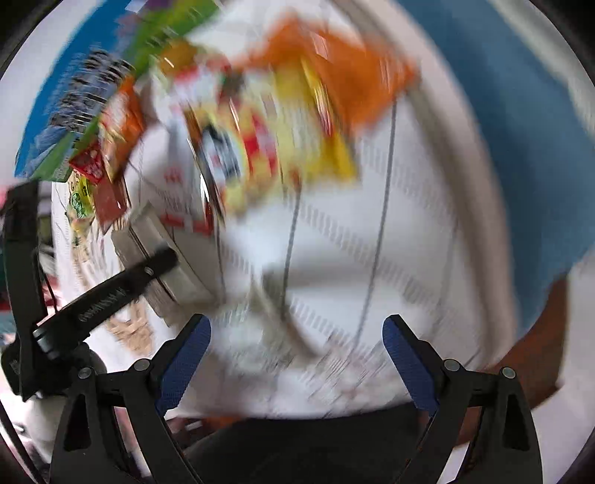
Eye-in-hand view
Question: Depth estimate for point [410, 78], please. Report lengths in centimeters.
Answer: 11.4 cm

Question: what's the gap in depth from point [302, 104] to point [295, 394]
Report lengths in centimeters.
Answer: 6.7 cm

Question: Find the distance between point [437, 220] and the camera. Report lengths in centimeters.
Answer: 14.1 cm

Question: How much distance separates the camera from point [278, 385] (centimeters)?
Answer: 19.4 cm

